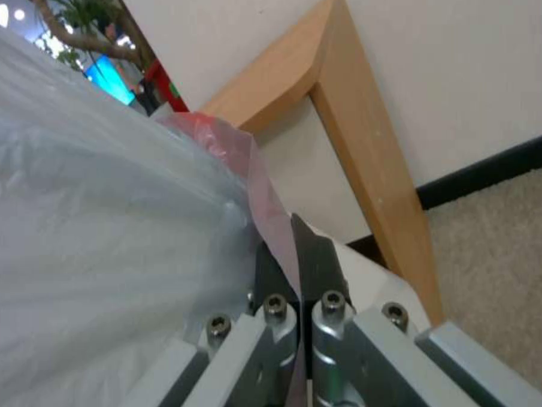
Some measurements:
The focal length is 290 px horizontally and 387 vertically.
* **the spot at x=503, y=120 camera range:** 60 centimetres
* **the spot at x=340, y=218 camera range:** 36 centimetres
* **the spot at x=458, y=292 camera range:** 55 centimetres
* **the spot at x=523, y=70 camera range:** 55 centimetres
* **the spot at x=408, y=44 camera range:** 57 centimetres
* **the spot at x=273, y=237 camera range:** 12 centimetres
